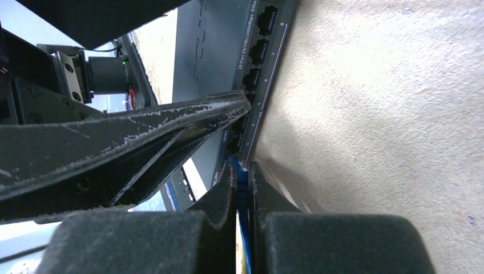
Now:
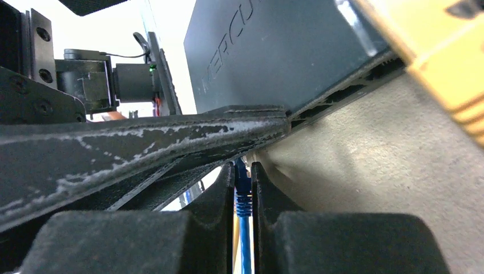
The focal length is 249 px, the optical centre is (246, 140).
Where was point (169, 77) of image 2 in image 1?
[142, 68]
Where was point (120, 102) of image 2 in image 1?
[94, 94]
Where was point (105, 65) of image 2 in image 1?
[79, 60]
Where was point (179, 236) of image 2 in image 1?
on the gripper
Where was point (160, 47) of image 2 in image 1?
[131, 41]
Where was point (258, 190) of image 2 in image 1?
on the gripper
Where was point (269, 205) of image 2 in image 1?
on the gripper
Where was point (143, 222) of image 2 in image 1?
on the gripper
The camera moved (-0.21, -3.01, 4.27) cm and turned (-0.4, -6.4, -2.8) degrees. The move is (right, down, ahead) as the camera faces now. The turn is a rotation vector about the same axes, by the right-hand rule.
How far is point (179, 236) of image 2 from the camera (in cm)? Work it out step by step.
In image 1: it moves with the camera, so can't triangulate
Estimated depth ≈ 3.2 cm
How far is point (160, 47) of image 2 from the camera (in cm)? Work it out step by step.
In image 1: (131, 41)
Lens distortion: small
Without the rotation = (131, 41) rotated by (0.4, 6.4, 2.8) degrees = (168, 39)
Shift in x = 168 − 160 = 8 px, too small to triangulate
Estimated depth ≈ 41.3 cm
